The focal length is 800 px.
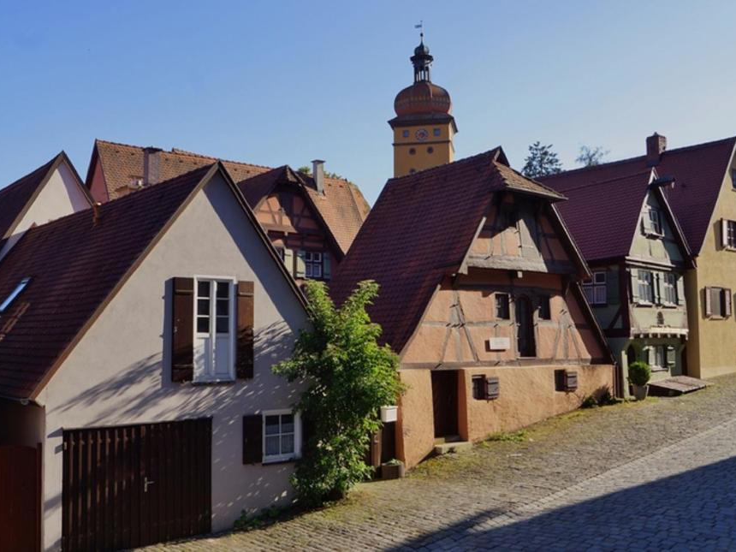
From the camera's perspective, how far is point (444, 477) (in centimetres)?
1701

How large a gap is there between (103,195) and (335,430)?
26366mm

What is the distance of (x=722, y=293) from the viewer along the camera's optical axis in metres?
31.9

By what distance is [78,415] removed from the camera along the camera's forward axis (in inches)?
508

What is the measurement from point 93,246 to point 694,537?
39.2 ft

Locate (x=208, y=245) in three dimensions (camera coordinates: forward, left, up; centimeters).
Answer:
(1471, 291, 56)

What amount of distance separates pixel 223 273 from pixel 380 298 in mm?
7628

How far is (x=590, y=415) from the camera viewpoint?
2274 centimetres

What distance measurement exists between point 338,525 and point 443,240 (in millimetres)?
10042

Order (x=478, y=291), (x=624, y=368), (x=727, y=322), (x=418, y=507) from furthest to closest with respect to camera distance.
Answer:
(x=727, y=322) > (x=624, y=368) > (x=478, y=291) > (x=418, y=507)

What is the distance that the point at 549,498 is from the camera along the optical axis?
47.2 ft

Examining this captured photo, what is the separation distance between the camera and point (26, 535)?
1231 cm

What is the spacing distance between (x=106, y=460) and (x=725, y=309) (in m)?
26.3

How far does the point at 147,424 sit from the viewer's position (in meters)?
13.6

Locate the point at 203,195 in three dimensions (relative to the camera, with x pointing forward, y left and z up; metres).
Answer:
(14.78, 3.02, 1.47)

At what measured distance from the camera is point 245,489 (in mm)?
14535

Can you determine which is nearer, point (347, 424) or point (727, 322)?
point (347, 424)

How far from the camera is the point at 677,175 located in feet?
110

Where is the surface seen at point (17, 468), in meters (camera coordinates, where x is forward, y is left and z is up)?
(12.39, 5.37, -2.95)

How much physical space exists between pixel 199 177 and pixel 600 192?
63.8ft

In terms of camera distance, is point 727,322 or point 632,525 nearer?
point 632,525

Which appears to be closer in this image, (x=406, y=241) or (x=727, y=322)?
(x=406, y=241)

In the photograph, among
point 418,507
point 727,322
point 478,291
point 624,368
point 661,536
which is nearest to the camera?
point 661,536
